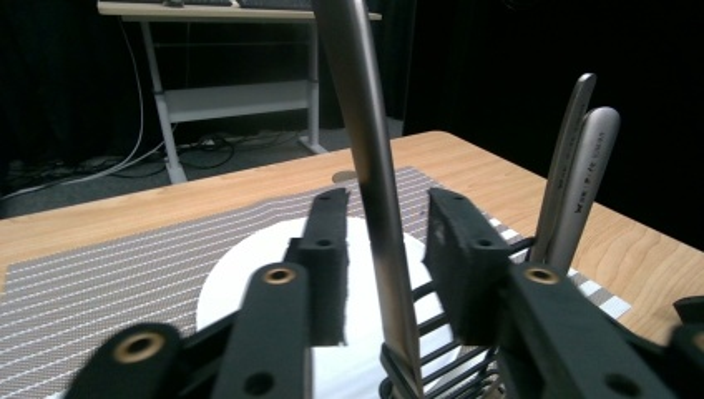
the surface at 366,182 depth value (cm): 8.1
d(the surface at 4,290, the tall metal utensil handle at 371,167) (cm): 35.5
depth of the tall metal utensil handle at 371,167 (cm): 7.9
